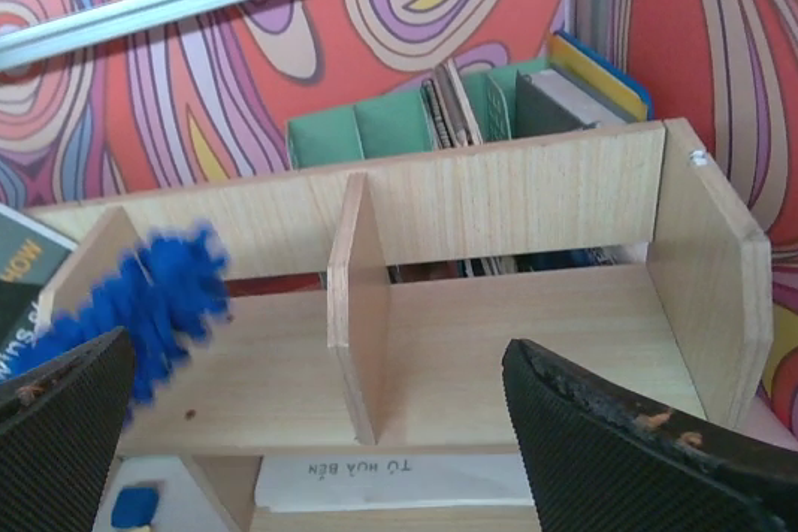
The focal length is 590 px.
How far is the divider at column 357, row 278 beyond where the jaws currently end, along the gripper axis?
Answer: The remaining forward travel before the fingers are even with the divider at column 357, row 278 is 13.5 cm.
Is the white book at column 293, row 484 within a radius of 19 cm around the gripper fingertips? Return a boolean.
Answer: False
Relative to my gripper, is the divider at column 357, row 278 on the left or the right?
Answer: Compared with the jaws, the divider at column 357, row 278 is off to the right.
